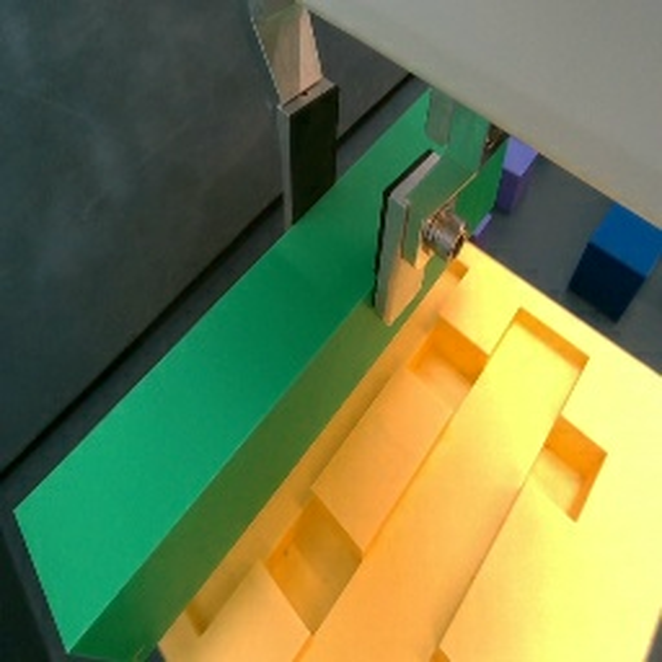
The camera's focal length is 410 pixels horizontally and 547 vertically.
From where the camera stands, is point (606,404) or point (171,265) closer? point (606,404)
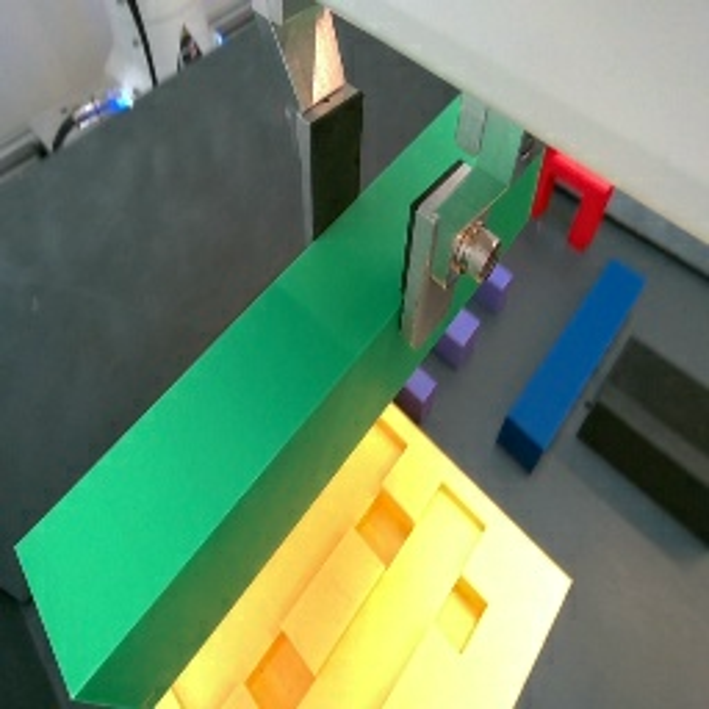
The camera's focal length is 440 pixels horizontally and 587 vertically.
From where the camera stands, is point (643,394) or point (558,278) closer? point (643,394)
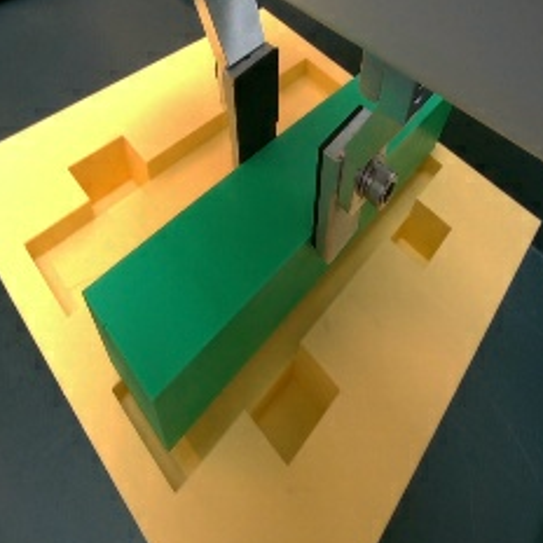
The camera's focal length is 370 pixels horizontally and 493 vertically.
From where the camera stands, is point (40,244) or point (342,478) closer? point (342,478)
